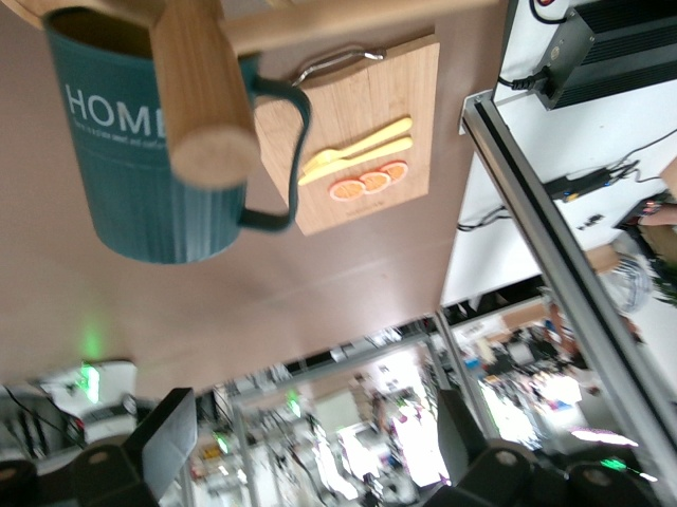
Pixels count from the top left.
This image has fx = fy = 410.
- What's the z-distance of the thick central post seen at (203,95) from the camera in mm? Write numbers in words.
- one hundred six millimetres
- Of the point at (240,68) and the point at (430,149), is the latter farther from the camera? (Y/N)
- Y
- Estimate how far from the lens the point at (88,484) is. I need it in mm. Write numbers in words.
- ninety-six millimetres
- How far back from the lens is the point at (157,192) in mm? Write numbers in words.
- one hundred sixty-three millimetres
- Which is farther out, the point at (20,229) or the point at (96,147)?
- the point at (20,229)
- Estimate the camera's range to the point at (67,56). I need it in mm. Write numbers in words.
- one hundred thirty millimetres
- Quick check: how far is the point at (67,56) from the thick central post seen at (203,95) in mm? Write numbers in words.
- sixty-two millimetres
